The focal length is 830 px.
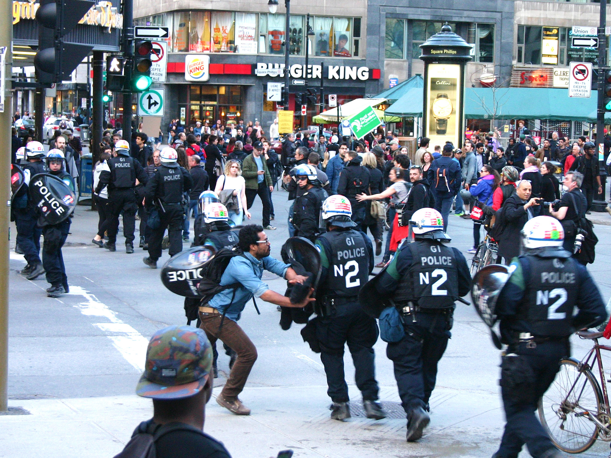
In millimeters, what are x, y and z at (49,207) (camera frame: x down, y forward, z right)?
(-281, 10834, -3324)

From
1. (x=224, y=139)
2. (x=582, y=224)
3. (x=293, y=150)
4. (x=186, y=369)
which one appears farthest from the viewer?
(x=224, y=139)

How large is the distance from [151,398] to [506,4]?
54.2 m

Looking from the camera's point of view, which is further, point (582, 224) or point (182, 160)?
point (182, 160)

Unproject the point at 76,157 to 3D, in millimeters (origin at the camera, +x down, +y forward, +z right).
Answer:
(-1864, 21643, -5950)

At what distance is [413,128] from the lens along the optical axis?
4137 centimetres

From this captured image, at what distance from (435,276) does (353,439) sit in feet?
4.48

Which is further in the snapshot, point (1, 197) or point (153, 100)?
point (153, 100)

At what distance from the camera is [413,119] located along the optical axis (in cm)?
4153

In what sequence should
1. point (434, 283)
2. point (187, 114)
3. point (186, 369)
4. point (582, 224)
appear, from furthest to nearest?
point (187, 114), point (582, 224), point (434, 283), point (186, 369)

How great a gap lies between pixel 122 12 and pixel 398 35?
37123 millimetres

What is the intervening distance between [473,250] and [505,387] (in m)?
9.82

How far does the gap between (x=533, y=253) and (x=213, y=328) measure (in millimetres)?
2723

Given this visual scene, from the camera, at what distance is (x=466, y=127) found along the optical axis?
4922cm

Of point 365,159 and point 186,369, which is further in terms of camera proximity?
point 365,159

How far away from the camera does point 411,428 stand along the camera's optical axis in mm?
6037

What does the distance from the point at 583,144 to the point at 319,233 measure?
52.3ft

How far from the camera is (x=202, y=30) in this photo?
5090 centimetres

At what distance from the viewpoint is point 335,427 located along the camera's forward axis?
6521 mm

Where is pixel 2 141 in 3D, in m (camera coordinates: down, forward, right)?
(-0.66, 6.31, -2.29)

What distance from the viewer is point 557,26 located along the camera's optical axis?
53.9m

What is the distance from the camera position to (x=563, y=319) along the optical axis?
5.32 m

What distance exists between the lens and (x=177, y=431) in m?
2.66
